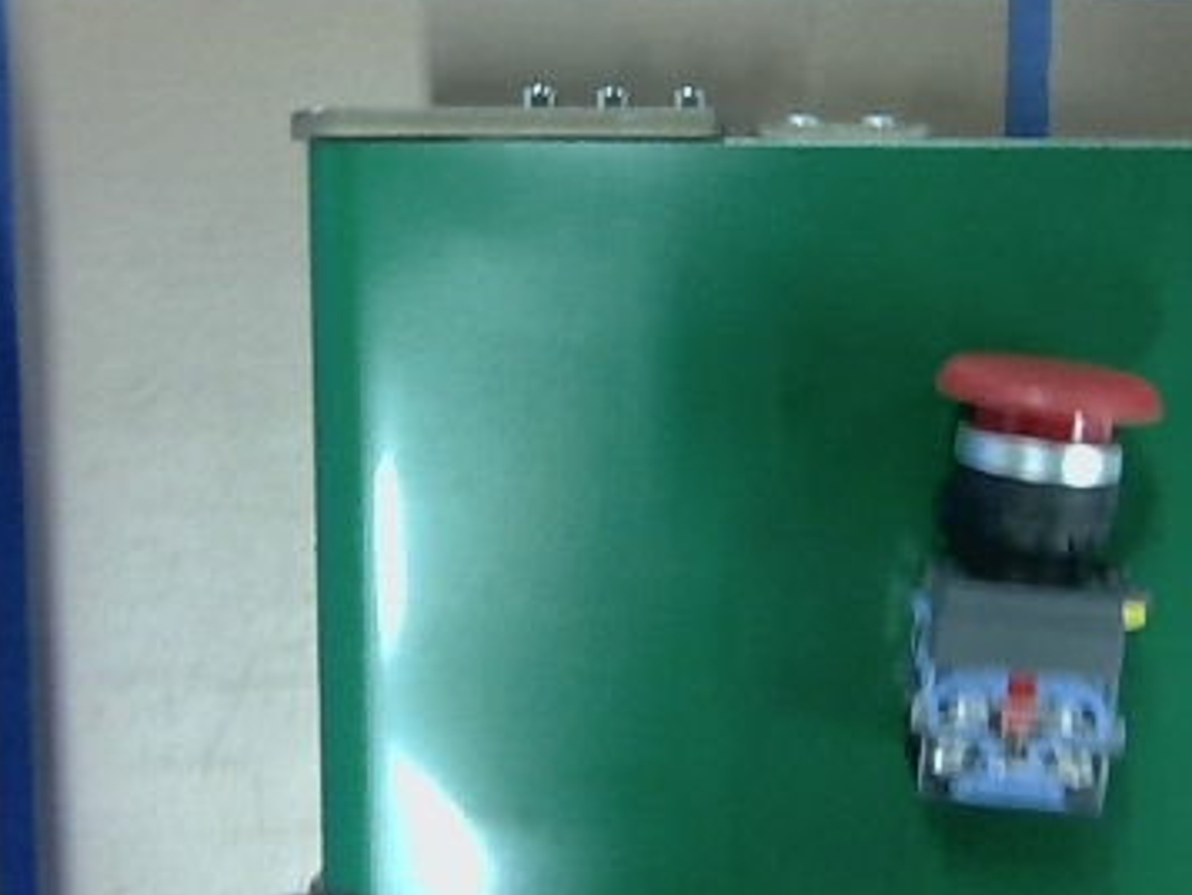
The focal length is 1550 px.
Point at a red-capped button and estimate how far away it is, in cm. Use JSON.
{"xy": [1020, 395], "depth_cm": 28.6}
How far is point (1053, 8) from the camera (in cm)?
35.5
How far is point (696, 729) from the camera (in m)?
0.298
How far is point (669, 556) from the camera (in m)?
0.296
